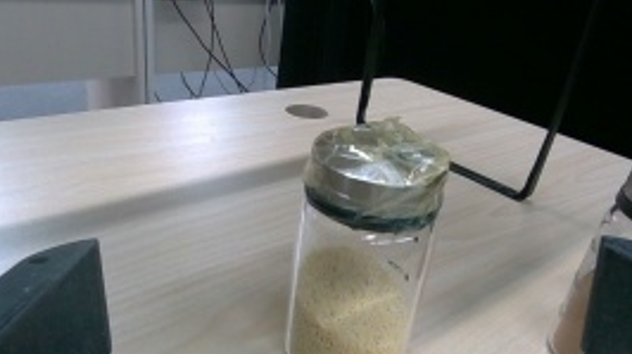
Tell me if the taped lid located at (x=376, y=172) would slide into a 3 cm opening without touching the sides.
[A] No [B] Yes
[A]
